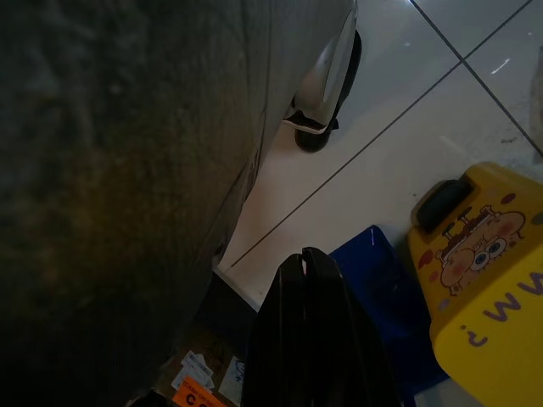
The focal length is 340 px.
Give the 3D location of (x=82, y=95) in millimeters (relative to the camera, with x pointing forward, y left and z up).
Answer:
(78, 43, 24)

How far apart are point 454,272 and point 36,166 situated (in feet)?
1.563

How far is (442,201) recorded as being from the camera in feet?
1.889

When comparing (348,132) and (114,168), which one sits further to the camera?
(348,132)

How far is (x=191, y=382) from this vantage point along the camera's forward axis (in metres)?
0.651

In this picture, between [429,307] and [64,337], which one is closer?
[64,337]

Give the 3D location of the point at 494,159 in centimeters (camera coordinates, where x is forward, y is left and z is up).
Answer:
(57.3, -37.2, 6.5)

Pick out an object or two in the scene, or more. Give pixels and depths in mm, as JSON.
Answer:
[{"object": "yellow cartoon-printed stool", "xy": [484, 280], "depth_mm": 382}]

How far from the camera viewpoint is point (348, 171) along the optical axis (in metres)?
0.620

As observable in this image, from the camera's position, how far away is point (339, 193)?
0.636 metres

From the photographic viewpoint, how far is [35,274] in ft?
0.251

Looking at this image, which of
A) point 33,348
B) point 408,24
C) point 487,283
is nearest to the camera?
point 33,348

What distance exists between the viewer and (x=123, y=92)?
0.084 metres

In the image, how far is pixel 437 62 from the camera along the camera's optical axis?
0.540 meters

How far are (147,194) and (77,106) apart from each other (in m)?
0.027

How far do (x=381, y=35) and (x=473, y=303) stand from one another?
0.411 meters

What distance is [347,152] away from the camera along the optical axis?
609 mm
